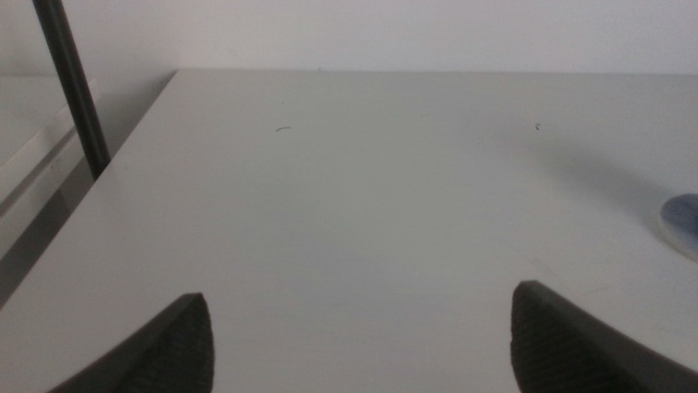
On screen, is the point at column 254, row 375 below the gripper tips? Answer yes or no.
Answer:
Yes
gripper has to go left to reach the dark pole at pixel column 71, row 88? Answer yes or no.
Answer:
Yes
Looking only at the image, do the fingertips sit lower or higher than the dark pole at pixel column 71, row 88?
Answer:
Lower
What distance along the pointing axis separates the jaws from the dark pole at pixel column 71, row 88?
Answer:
31.0 cm
